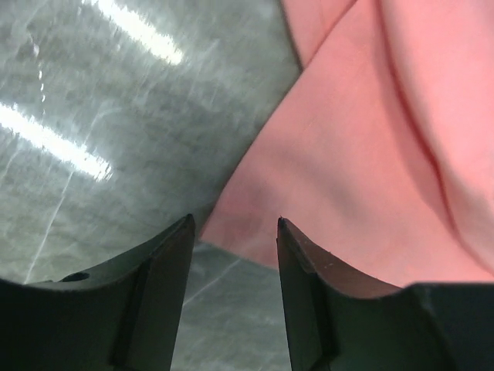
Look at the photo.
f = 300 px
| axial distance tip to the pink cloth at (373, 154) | 1.6 inches |
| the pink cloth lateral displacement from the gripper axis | right: 3.0 inches |
